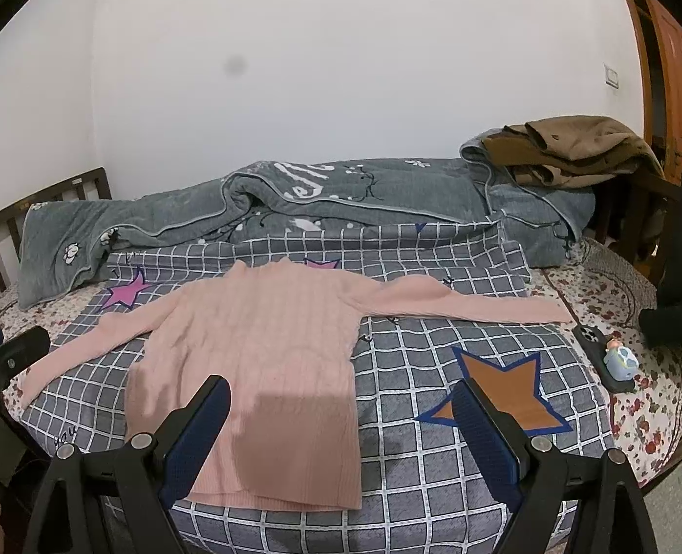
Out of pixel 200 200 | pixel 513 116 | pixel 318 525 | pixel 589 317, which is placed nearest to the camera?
pixel 318 525

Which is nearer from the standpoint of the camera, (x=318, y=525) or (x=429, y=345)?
(x=318, y=525)

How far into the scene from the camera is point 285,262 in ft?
2.136

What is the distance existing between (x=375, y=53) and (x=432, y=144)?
0.382 metres

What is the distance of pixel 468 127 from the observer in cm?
90.4

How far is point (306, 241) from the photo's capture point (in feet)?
2.234

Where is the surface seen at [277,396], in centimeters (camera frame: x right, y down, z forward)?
(-7.5, 13.9, 33.0)

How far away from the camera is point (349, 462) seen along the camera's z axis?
266 millimetres

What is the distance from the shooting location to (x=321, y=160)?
39.21 inches

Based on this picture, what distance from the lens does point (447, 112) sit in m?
0.889

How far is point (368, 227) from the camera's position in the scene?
0.662 metres

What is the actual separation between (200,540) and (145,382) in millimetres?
219

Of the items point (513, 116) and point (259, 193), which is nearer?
point (259, 193)

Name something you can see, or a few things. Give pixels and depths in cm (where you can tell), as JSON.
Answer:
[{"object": "pink ribbed sweater", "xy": [258, 356], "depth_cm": 39.4}, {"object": "small figurine", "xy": [621, 359]}]

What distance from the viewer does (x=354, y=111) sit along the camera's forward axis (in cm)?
91.4

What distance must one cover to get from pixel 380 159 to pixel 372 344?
0.709 m

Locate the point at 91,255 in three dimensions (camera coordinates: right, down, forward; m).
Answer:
(-0.707, -0.078, 0.639)

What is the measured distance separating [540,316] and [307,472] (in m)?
0.448
